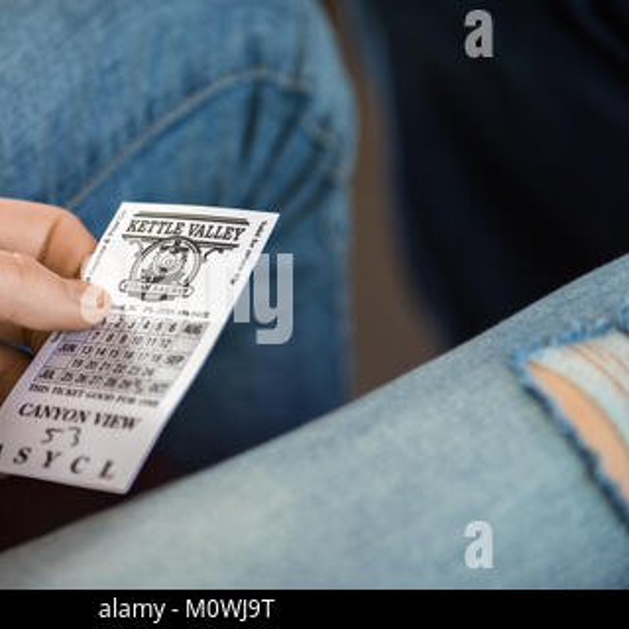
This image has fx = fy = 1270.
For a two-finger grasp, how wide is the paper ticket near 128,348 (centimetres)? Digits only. 4.2
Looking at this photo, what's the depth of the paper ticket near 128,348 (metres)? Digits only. 0.353
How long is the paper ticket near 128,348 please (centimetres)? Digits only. 9.2
